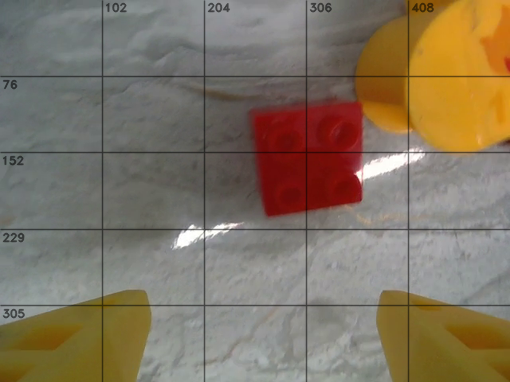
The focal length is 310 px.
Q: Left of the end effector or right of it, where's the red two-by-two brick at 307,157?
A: right
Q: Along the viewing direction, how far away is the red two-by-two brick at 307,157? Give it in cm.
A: 9.2 cm
